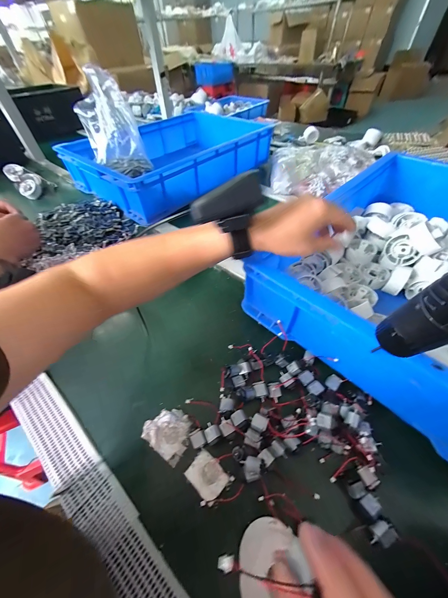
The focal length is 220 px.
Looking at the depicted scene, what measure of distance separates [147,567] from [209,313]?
1.074 ft

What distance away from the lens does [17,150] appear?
34.82 inches

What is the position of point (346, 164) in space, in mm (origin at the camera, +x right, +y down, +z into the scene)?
(397, -438, 720)

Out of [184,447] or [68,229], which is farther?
[68,229]

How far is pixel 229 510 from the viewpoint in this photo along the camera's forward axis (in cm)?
33.8

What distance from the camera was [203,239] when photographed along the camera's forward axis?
23.1 cm

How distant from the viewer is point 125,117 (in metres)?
0.68

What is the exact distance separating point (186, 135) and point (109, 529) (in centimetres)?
119.9

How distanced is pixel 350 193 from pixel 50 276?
53.1 centimetres

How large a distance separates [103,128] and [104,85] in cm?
10.7

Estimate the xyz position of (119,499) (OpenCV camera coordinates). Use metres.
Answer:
(-0.127, 0.243, 0.269)

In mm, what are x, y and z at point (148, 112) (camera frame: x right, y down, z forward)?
(-497, -1217, 1450)

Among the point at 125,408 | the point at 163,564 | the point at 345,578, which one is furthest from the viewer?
the point at 125,408

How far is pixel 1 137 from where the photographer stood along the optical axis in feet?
2.84

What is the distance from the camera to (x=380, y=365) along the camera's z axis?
23.2 cm

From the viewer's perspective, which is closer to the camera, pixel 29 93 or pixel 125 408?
pixel 125 408

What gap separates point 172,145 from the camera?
3.125 feet

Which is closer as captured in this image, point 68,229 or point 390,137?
point 68,229

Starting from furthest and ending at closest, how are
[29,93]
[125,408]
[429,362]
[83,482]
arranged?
[29,93], [125,408], [83,482], [429,362]

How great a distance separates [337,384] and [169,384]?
259mm

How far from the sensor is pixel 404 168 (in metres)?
0.59

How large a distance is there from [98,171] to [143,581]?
743 millimetres

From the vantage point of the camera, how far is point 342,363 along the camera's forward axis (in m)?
0.30
